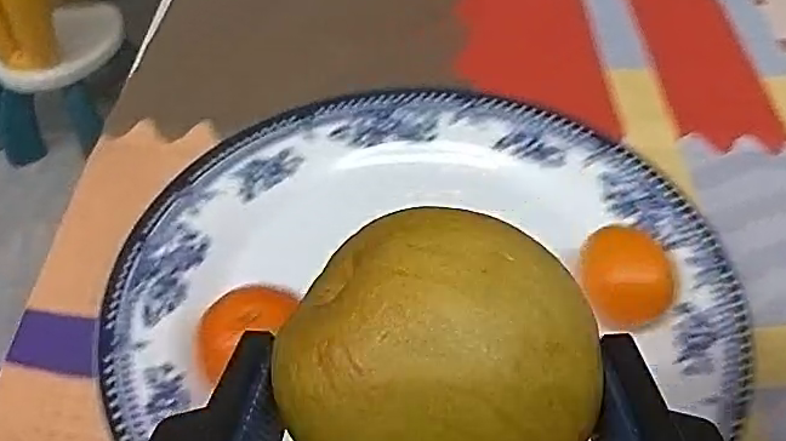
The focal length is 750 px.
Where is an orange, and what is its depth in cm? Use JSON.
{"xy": [628, 286], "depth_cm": 23.7}
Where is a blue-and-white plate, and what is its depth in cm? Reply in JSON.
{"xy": [265, 208], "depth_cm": 28.2}
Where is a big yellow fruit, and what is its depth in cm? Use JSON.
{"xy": [433, 367], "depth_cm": 9.0}
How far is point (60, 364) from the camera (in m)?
0.230
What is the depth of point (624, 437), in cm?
9.5
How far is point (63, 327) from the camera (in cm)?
24.0
